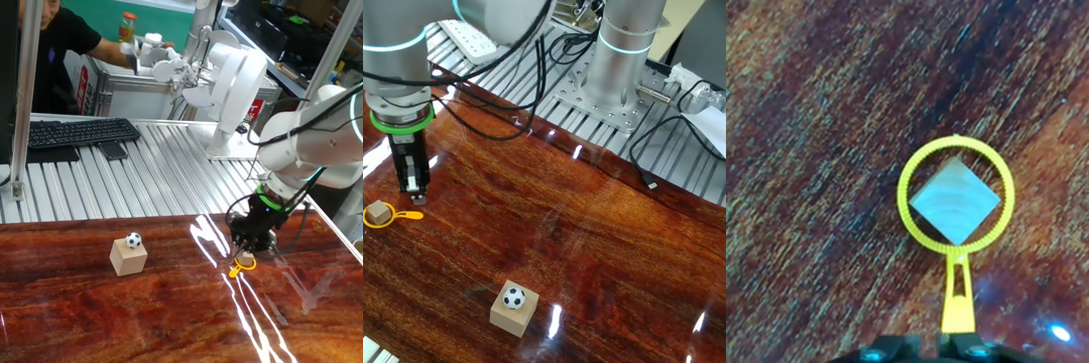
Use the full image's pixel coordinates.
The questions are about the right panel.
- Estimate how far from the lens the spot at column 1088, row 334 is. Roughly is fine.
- ~31 centimetres
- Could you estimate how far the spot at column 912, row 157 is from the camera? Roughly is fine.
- ~30 centimetres
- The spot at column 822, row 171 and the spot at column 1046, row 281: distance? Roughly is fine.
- ~13 centimetres
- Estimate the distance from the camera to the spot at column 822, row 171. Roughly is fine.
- ~31 centimetres
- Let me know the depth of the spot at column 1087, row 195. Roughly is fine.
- ~32 centimetres
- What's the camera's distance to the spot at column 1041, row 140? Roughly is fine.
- ~31 centimetres
